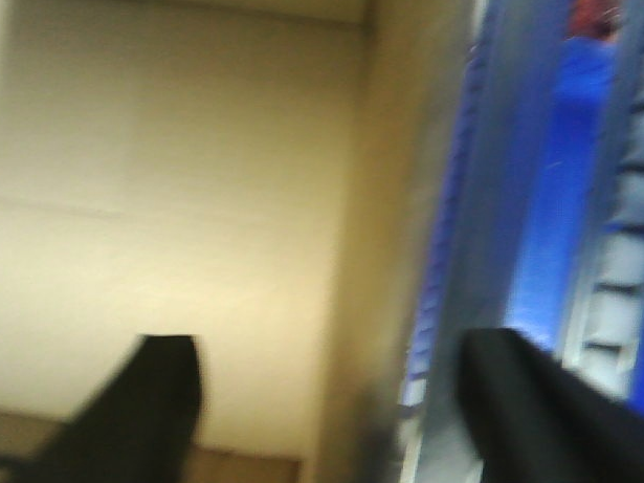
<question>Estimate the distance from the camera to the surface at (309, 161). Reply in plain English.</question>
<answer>30.9 centimetres or so.</answer>
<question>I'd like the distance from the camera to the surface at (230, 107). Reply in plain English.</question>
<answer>The surface at (230, 107) sits about 31.1 centimetres away.</answer>
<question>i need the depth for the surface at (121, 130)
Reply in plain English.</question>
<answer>The surface at (121, 130) sits about 31.2 centimetres away.</answer>
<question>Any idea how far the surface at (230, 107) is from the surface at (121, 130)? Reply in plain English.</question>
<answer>Roughly 6.7 centimetres.</answer>
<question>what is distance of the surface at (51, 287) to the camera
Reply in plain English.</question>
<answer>The depth is 31.5 centimetres.</answer>
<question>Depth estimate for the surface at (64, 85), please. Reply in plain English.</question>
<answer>The surface at (64, 85) sits about 31.3 centimetres away.</answer>
